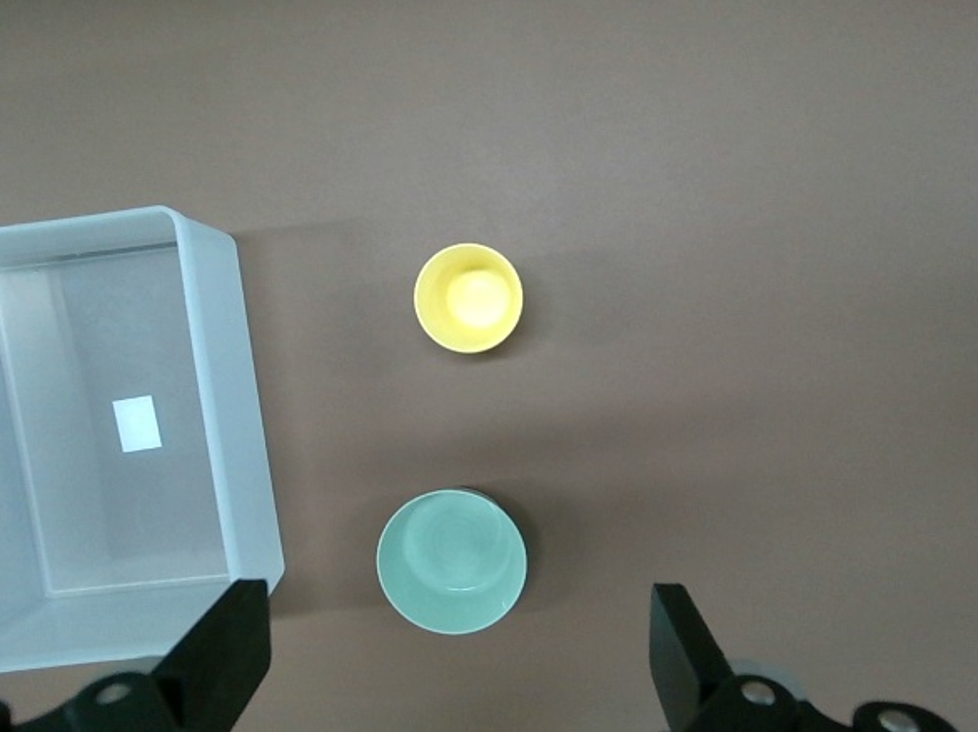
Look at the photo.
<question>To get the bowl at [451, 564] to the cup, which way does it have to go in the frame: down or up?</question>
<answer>Up.</answer>
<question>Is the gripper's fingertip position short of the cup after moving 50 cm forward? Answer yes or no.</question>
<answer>No.</answer>
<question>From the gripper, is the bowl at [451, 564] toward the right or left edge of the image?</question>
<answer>Left.</answer>
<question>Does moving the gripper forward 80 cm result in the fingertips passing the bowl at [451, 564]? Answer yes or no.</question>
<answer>Yes.</answer>
